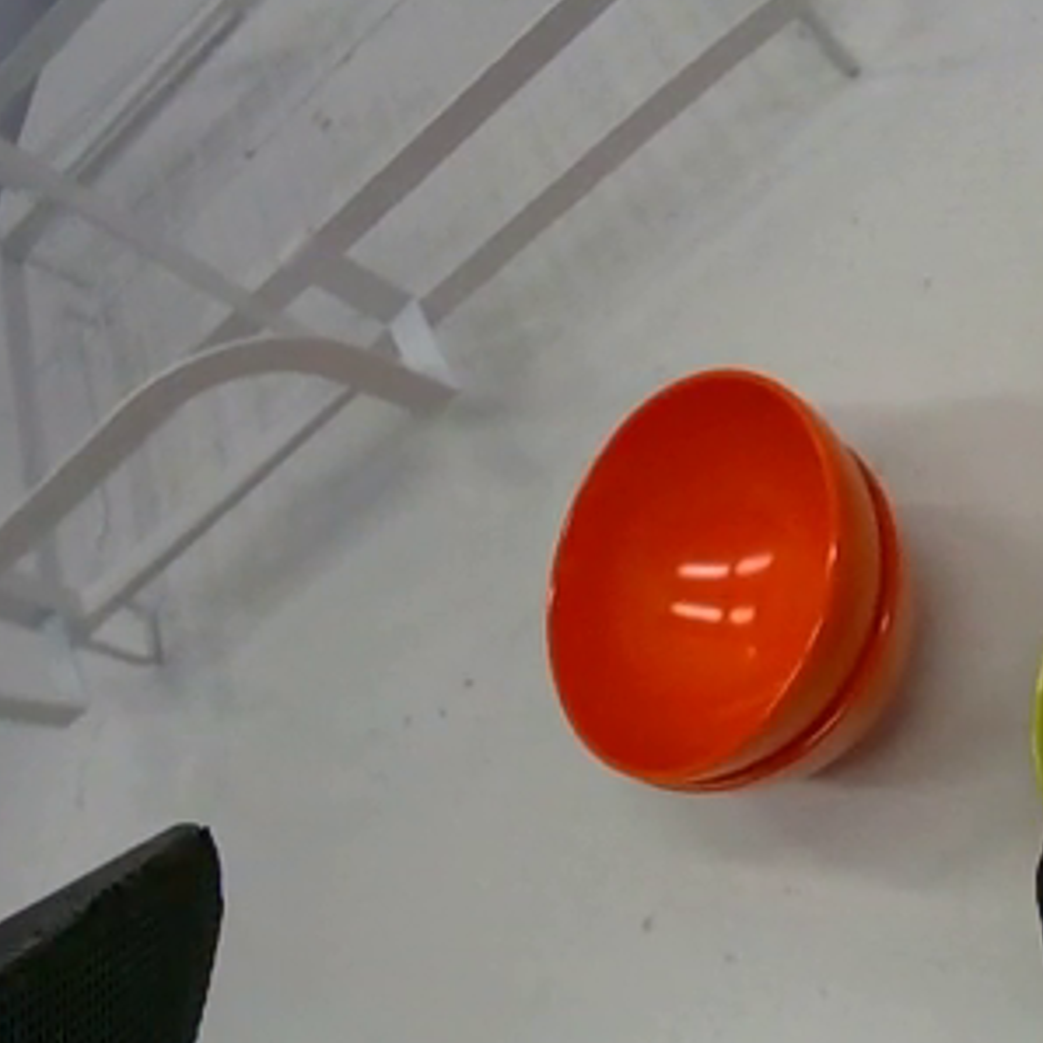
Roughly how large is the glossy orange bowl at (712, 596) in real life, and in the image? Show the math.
Actual size ~ 10.8 cm
Edge pixels: (620, 771), (803, 405)
Size in the image = sqrt((803 - 620)**2 + (771 - 405)**2) = 409 px
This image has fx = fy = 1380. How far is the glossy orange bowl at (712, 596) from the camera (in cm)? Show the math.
Distance from the camera = focal length * actual size / size in the image = 1380 * 10.8 / 409 = 36.4 cm
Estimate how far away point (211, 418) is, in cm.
64.7
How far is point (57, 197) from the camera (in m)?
0.41
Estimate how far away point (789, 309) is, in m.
0.47
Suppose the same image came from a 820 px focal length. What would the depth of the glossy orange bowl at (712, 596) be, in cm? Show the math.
Distance from the camera = focal length * actual size / size in the image = 820 * 10.8 / 409 = 21.7 cm
